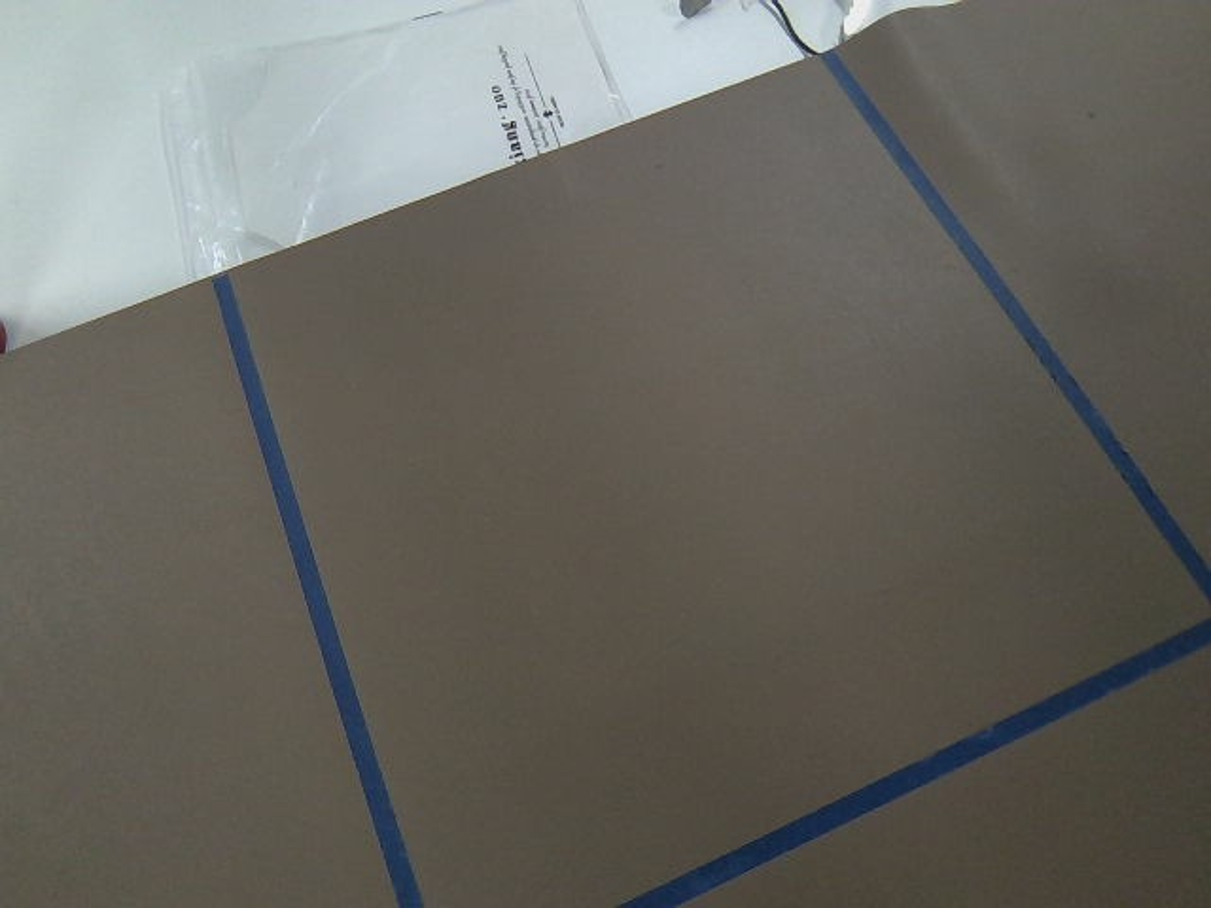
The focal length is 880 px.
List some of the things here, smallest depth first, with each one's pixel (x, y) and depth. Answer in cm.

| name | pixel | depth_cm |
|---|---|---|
| blue tape strip | [844, 810] | 39.0 |
| brown mat | [674, 487] | 45.2 |
| clear plastic bag | [267, 150] | 66.6 |

